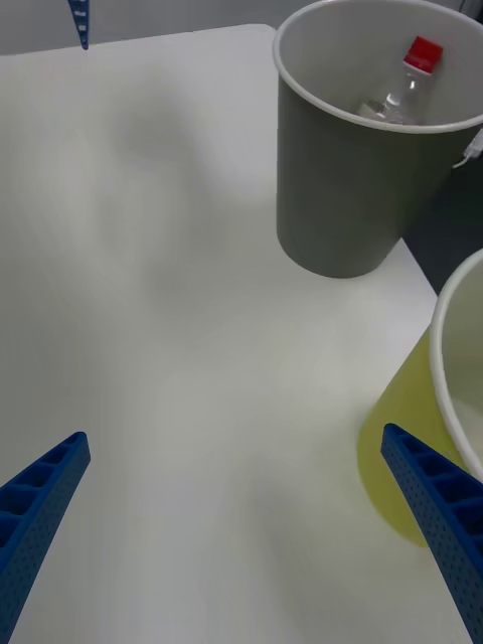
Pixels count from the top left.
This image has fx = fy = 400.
How much is the distance from the gray bin at pixel (337, 211) to the bottle at pixel (404, 86)? In centimetres, please. A rough figure will do. Just the number. -> 18
Please report the distance between the lens and the green bin at pixel (395, 407). In centimetres, please. A rough figure will do. Just the number. -> 29
Check which of the gray bin at pixel (337, 211) and the point at (100, 144) is farther from the camera. -> point at (100, 144)
Which one is less deep in the scene, the point at (252, 149) or the point at (319, 463)? -> point at (319, 463)
Give the depth of the point at (183, 522) relative to the camera. In centimetres, please. A rough figure will do. Just the number. -> 37
Which is farther from the spot the photo was taken from, the bottle at pixel (404, 86) or the point at (259, 208)? -> point at (259, 208)
What's the camera depth reading for the point at (14, 288)? In centimetres, please. A rough figure will do. Just the number. -> 48
Compute the depth of the point at (438, 245) in camera coordinates. In centimetres, please. A rough figure will do. Just the number. -> 148
